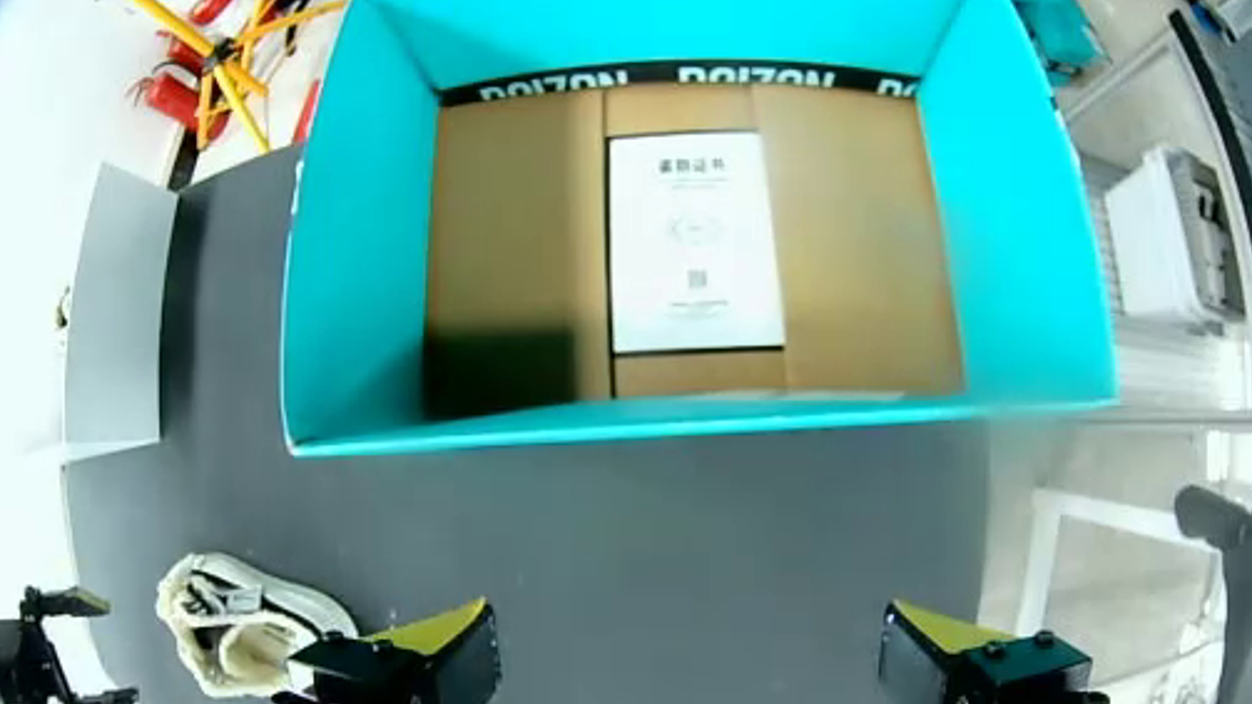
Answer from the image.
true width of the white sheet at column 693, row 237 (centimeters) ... 11.4
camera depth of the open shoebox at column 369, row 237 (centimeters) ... 26.2
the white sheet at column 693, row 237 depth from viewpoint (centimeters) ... 34.5
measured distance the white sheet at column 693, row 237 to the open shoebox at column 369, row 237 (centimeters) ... 21.5
